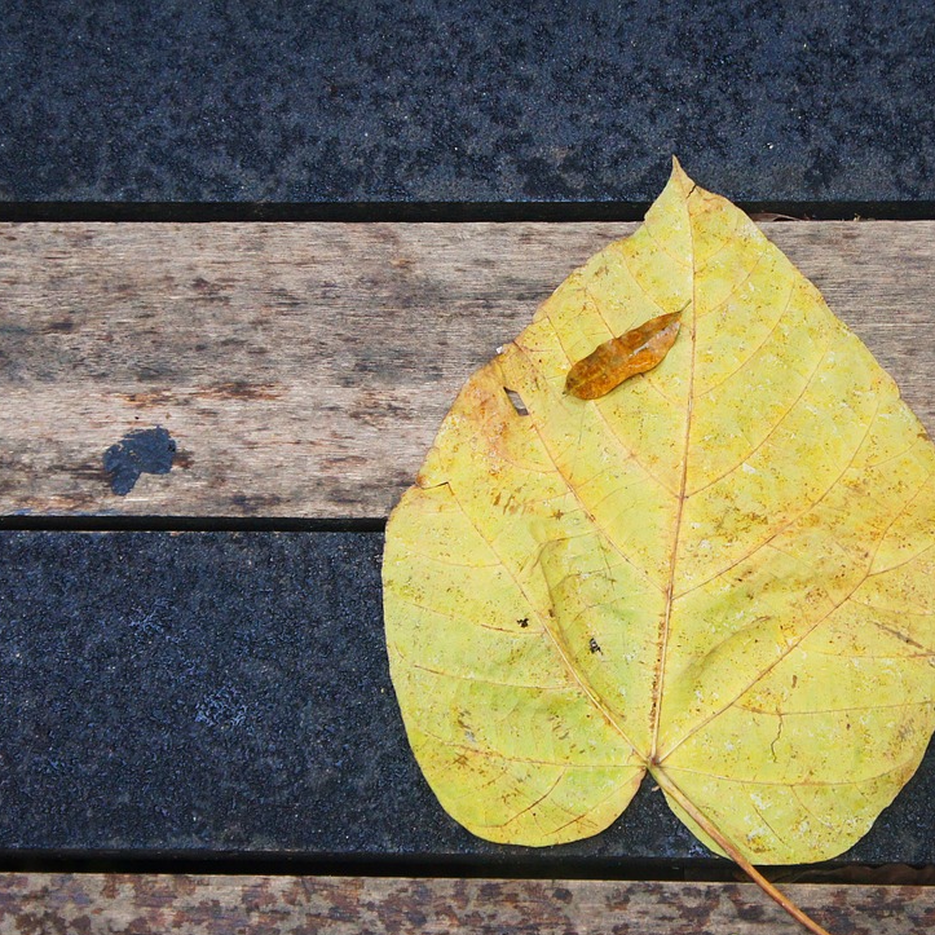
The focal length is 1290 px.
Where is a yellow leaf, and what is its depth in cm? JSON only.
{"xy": [682, 560], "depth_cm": 41.4}
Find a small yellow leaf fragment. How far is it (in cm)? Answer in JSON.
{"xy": [623, 356], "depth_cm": 40.1}
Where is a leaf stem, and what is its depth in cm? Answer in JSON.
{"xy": [767, 889], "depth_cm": 43.4}
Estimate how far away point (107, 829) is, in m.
0.472
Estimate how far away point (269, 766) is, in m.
0.475
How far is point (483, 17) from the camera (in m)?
0.501
